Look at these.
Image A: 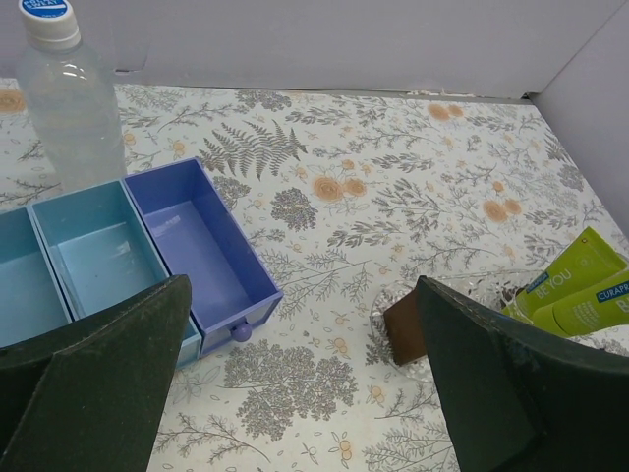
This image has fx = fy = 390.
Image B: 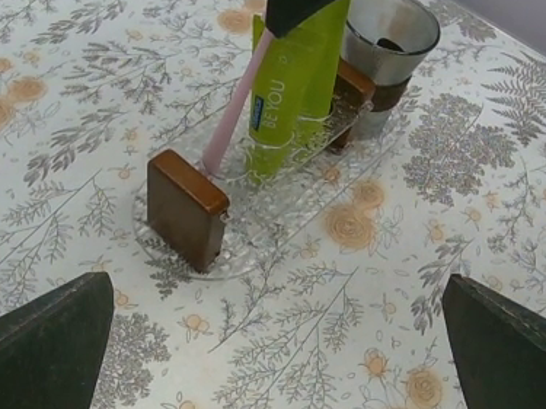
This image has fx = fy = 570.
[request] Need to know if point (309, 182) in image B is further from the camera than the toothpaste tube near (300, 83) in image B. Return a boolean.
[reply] true
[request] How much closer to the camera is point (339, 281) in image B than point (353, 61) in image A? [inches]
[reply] 6.4 in
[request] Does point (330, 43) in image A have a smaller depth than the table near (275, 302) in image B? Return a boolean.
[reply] false
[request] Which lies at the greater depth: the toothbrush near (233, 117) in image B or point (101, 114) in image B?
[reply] point (101, 114) in image B
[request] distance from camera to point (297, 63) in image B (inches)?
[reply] approximately 14.2 in
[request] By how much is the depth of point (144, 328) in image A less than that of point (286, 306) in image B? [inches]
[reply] 12.3 in
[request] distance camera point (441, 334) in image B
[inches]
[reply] approximately 17.0 in
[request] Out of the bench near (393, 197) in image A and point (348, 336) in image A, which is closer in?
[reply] point (348, 336) in image A
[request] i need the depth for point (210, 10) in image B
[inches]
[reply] approximately 23.9 in
